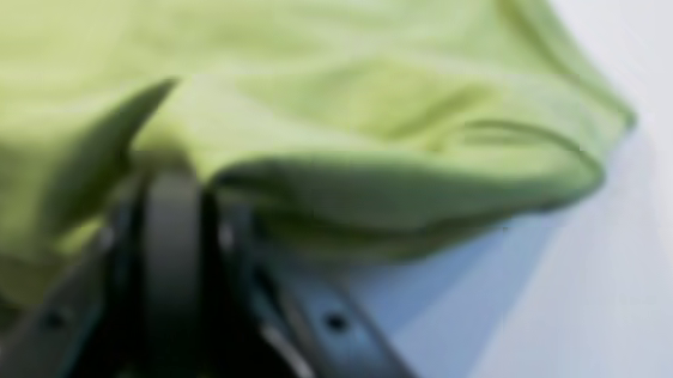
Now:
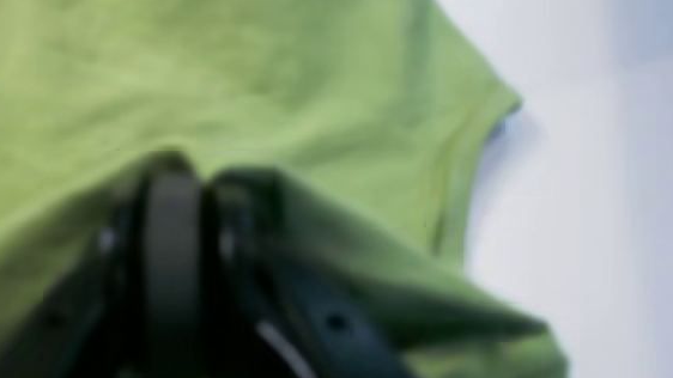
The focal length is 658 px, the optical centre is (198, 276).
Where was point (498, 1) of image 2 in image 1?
out of view
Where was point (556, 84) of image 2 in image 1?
out of view
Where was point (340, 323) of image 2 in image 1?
on the gripper
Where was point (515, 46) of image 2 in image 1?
out of view
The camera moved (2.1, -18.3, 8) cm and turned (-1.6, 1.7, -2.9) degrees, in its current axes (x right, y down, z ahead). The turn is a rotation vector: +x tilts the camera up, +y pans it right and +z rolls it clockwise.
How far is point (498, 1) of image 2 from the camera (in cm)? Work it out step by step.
Match in image 1: out of view, so can't triangulate
Depth by eye ~ 26.5 cm
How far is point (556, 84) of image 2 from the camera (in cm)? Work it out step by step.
Match in image 1: out of view, so can't triangulate
Depth by eye ~ 24.5 cm
